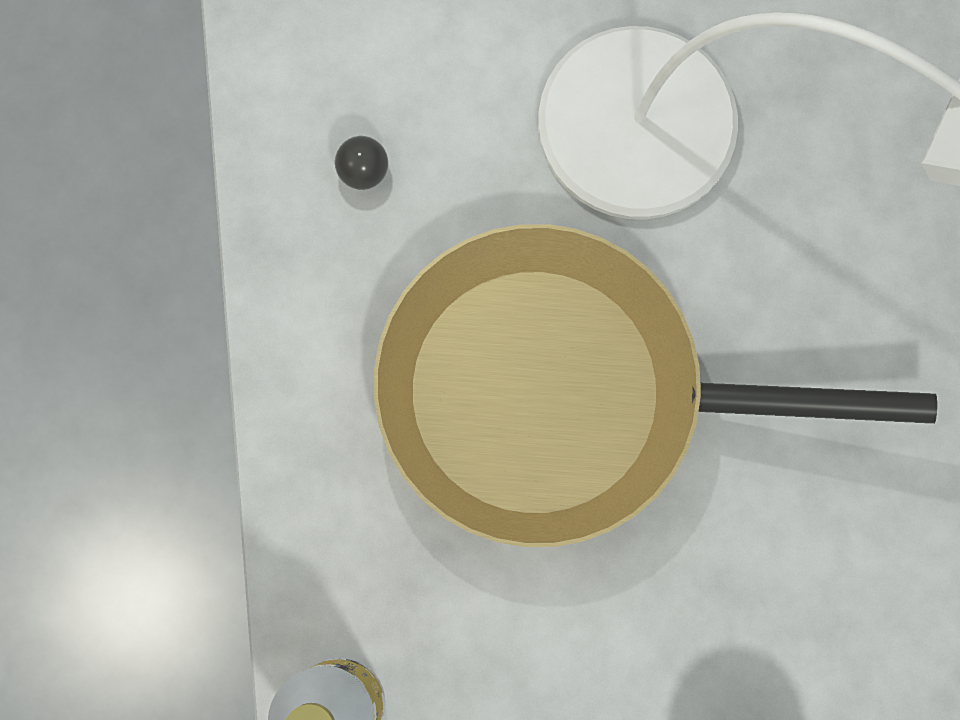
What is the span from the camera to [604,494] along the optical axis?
1.020m

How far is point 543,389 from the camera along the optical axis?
103.6 cm

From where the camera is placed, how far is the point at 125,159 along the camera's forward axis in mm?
1974

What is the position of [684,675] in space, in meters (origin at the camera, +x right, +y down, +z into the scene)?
(0.151, 0.233, 1.005)

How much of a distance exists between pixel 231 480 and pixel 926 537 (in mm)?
1108

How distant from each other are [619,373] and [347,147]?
26.9 cm

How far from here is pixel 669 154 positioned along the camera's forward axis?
1054 millimetres

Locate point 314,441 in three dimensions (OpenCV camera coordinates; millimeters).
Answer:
(-126, 62, 1032)

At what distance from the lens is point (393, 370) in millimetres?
1013

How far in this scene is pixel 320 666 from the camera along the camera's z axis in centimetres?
88.2

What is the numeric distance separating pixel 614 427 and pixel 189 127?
3.789 ft

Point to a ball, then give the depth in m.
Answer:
[361, 162], 1.027 m

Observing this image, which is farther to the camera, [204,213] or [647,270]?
[204,213]

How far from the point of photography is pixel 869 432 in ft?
3.401

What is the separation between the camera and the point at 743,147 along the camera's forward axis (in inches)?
42.30

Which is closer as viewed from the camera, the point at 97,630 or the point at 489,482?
the point at 489,482

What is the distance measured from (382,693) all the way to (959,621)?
431 millimetres
